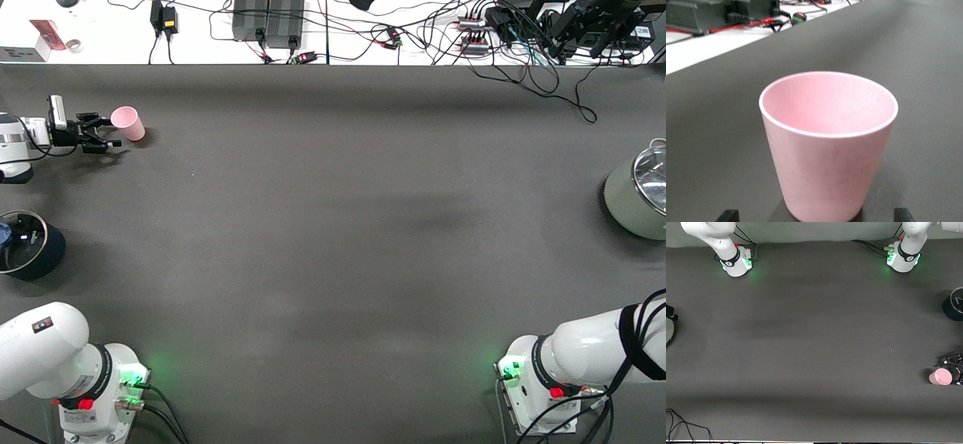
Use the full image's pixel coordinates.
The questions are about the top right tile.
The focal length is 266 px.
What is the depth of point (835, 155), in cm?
12.5
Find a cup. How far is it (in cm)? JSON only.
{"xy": [827, 148], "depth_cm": 12.1}
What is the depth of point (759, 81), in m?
0.352
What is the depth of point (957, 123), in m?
0.291
